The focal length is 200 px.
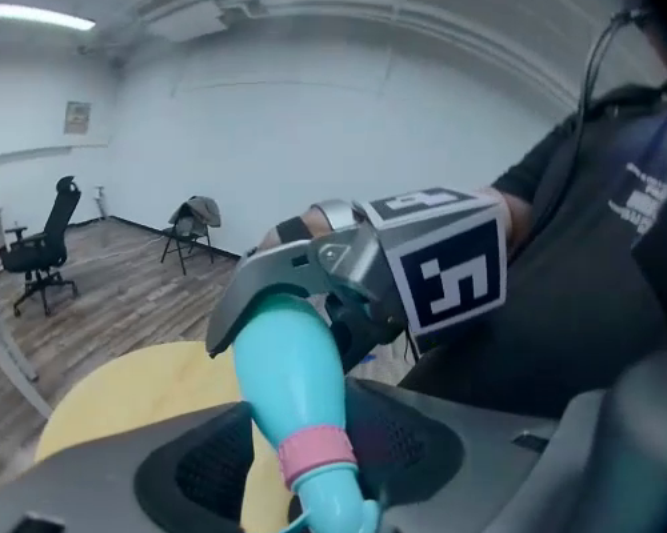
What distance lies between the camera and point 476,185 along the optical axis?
6.804 ft

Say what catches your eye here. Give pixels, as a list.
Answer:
- pink collar (316, 456)

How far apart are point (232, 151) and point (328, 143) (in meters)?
1.259

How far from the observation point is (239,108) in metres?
2.080

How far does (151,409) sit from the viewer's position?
251mm

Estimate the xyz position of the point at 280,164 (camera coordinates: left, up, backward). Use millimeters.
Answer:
(607, 1259, -2288)

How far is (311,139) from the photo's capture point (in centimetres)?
215.5

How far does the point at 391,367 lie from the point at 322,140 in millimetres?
2478

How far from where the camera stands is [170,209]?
2656 millimetres

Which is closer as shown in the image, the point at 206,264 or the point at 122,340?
the point at 122,340

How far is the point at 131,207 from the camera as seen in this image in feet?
8.914

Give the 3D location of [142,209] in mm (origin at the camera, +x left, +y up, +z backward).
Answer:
(3480, 1170, -2716)

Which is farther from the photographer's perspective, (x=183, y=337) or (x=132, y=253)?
(x=132, y=253)

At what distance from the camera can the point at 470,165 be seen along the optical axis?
202.2 centimetres

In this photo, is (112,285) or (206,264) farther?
(206,264)

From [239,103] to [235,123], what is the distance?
273 mm

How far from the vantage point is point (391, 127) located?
201.3 centimetres

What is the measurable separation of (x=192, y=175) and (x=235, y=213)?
0.948 m
